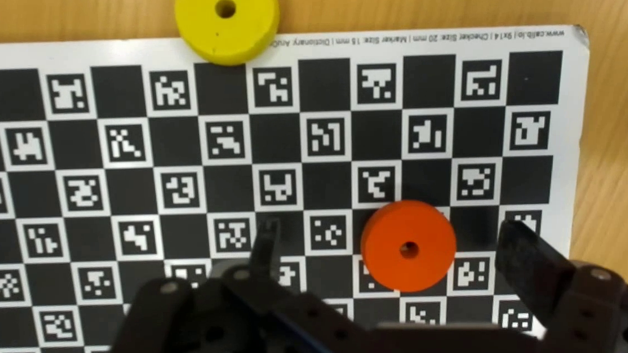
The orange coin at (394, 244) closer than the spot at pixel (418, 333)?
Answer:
no
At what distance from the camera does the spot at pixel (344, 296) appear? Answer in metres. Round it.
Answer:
0.17 m
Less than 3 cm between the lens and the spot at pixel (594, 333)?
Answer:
no
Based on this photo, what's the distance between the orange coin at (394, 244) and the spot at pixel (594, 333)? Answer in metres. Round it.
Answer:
0.08 m
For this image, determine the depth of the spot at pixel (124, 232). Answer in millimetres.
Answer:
169 mm
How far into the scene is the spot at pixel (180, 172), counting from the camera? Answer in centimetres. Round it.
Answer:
16 cm
